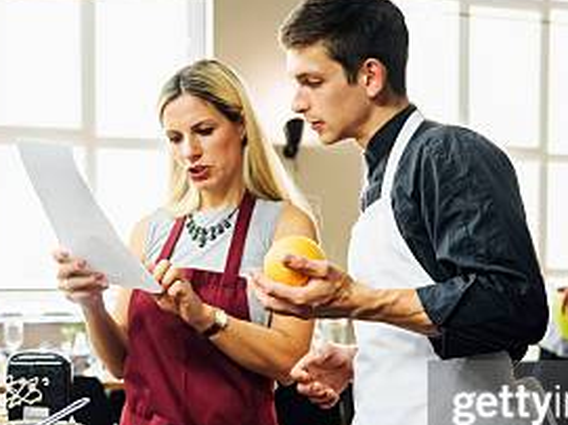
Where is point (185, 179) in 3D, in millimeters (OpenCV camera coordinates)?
(-255, -85, 2569)

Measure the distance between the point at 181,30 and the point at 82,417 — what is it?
432cm

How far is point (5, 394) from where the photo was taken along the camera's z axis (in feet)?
6.42

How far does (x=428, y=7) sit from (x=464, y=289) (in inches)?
262

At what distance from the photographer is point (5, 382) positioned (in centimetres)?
199

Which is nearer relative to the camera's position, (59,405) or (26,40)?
(59,405)

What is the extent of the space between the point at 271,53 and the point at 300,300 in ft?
18.5

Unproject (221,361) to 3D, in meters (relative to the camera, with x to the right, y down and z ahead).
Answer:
(-0.14, 0.33, 2.18)

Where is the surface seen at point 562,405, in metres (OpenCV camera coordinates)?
(1.28, 0.88, 4.41)

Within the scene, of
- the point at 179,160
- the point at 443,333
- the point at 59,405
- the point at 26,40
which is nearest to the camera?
the point at 443,333

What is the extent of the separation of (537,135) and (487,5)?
1.17m

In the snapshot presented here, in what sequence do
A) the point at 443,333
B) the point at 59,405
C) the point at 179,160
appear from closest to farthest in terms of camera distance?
the point at 443,333 → the point at 59,405 → the point at 179,160

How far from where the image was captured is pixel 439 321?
5.76 feet

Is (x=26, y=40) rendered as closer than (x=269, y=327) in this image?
No

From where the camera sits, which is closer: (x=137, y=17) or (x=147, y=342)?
(x=147, y=342)

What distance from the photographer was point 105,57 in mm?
7567

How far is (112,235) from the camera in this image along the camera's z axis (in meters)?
1.90

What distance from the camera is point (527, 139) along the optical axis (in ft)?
27.4

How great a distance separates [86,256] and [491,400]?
85 centimetres

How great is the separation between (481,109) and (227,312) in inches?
249

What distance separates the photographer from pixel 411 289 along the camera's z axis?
1.79 meters

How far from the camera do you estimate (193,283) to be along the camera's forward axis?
2.34m

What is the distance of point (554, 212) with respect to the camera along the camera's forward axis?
332 inches
